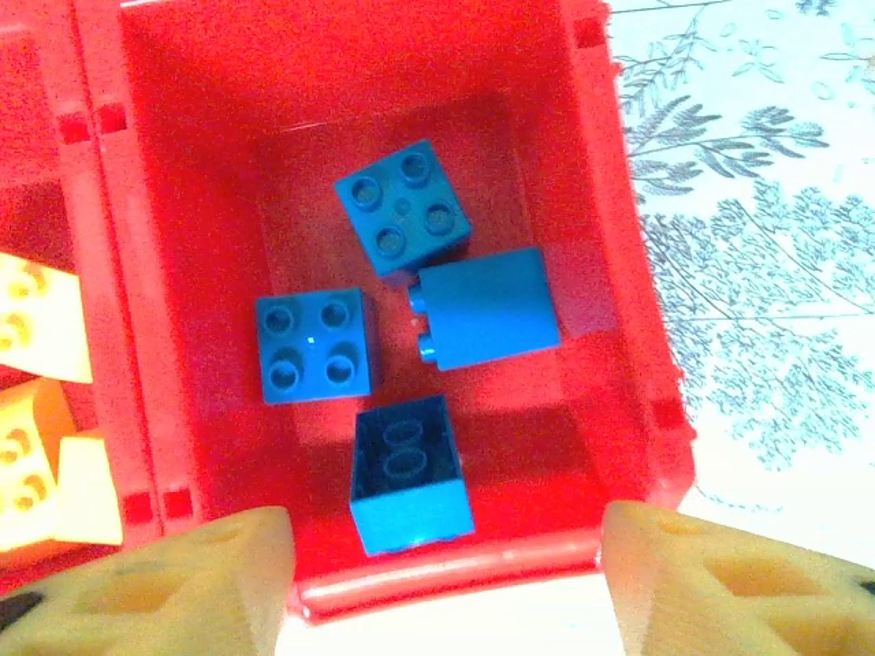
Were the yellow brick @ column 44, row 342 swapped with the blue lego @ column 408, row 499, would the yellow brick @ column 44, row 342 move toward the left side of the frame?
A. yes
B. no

B. no

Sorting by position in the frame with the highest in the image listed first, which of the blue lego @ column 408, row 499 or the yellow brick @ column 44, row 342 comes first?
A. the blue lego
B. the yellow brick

B. the yellow brick

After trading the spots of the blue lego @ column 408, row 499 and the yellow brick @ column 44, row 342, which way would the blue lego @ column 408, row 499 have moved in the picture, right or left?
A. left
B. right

A. left

